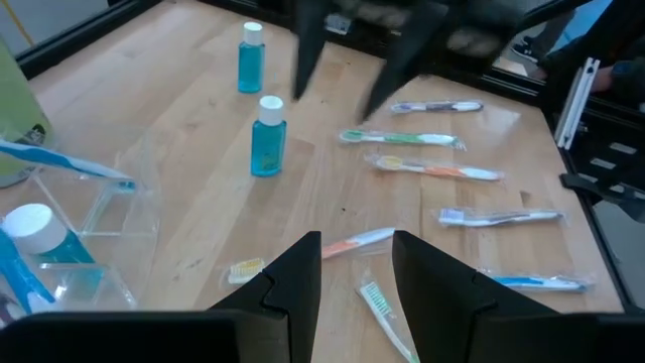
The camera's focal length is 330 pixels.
Should the end effector go left or right so it's aligned with the blue white-capped tube located at <38, 234>? Answer in a sentence.
Answer:
The side of the gripper that the blue white-capped tube located at <38, 234> is on is the left.
How far forward, along the gripper's axis, is the toothbrush located at <348, 242> from the tips of the jaws? In cm, please. Roughly is fine. Answer in a sentence.
Answer:
In the gripper's forward direction, the gap from the tips to the toothbrush located at <348, 242> measures 19 centimetres.
Along the gripper's pointing direction, how far is the fingertip plane from the blue white-capped tube located at <38, 234>? In cm, please. Roughly is fine. Answer in a sentence.
Answer:
In the gripper's forward direction, the gap from the tips to the blue white-capped tube located at <38, 234> measures 6 centimetres.
